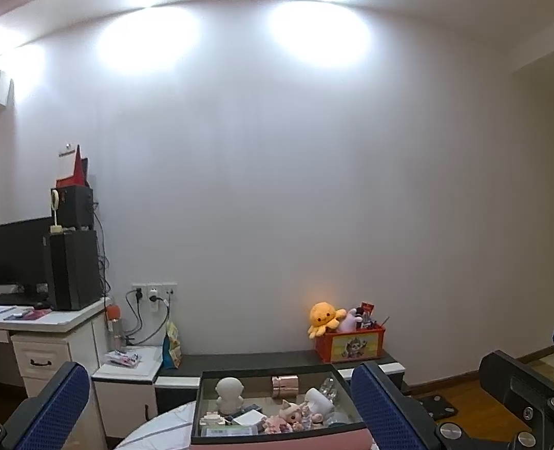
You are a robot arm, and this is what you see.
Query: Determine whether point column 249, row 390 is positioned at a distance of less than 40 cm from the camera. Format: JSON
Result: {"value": false}
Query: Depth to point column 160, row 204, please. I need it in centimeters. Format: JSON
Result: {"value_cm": 150.3}
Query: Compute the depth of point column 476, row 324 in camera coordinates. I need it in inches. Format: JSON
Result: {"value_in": 68.9}
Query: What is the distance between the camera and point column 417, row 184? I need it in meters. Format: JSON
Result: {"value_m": 1.709}
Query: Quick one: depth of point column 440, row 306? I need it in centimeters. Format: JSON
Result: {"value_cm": 170.5}
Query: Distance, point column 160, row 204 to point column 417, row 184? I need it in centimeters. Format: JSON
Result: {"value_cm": 141.9}
